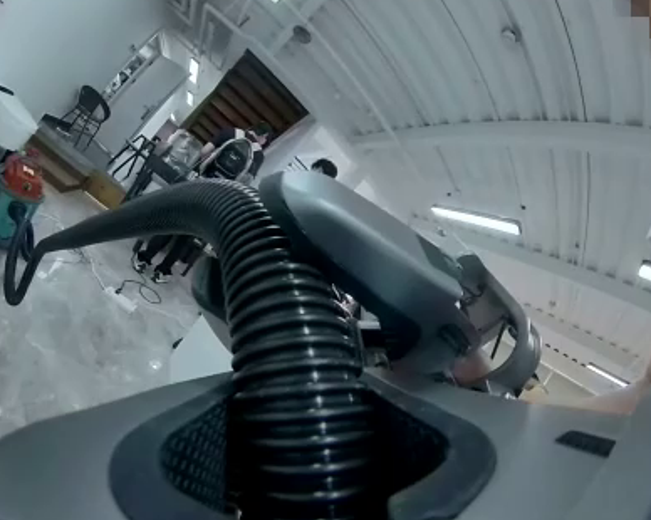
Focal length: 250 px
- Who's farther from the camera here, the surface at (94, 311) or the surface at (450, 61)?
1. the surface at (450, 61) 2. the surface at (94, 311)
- 1
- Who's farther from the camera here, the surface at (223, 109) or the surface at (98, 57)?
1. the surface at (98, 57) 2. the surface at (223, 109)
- 2
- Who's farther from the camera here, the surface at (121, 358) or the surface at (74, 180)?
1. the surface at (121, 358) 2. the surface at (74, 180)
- 2
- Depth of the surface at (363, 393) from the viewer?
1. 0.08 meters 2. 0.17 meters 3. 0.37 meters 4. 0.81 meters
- 1
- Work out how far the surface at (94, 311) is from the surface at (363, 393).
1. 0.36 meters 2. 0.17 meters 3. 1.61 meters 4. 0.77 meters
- 3
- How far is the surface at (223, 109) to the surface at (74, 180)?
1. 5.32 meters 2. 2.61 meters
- 2
